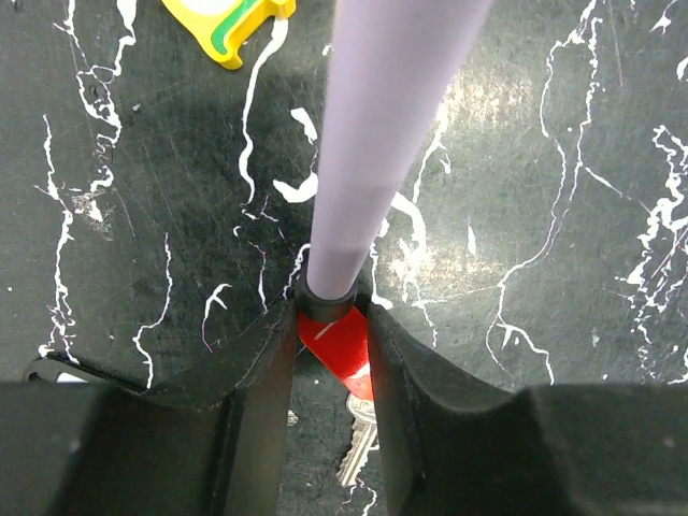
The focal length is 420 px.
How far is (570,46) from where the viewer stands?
13.0 centimetres

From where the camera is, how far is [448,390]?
7.2 centimetres

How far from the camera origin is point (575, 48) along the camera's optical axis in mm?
130

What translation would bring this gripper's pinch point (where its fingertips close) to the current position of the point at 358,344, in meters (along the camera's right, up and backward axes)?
(0.010, -0.012, -0.003)

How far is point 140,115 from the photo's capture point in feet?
0.418

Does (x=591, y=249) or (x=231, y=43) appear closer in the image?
(x=231, y=43)

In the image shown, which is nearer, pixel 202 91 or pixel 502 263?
pixel 202 91

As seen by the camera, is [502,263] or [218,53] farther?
[502,263]

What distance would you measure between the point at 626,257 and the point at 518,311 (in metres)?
0.044

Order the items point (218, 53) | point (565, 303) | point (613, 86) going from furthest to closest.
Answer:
point (565, 303) > point (613, 86) > point (218, 53)

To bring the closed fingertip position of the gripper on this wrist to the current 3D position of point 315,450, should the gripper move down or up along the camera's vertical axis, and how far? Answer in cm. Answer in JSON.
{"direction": "down", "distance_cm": 5.9}

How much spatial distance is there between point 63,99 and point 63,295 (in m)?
0.064

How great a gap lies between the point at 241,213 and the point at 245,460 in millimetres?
83

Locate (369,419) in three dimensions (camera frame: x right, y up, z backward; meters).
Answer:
(0.013, -0.063, -0.168)

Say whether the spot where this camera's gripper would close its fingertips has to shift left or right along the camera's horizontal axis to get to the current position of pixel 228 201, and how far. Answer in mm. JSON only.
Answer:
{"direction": "left", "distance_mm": 33}

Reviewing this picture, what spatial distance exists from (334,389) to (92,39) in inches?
5.52

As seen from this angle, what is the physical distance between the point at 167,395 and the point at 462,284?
0.113 meters

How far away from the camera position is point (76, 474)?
1.39 inches

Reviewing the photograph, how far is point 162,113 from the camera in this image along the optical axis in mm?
128

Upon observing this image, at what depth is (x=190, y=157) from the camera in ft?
0.434

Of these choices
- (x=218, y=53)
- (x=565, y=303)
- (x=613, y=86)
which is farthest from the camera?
(x=565, y=303)

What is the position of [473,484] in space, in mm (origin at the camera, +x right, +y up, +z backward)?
(13, -20, -38)

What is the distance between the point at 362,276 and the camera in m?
0.149

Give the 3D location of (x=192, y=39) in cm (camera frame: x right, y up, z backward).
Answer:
(-4.2, 6.5, -12.2)

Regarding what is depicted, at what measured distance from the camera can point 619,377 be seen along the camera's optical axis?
0.563 ft

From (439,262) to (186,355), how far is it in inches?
3.85

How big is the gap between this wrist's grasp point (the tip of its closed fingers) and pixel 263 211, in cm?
4.2
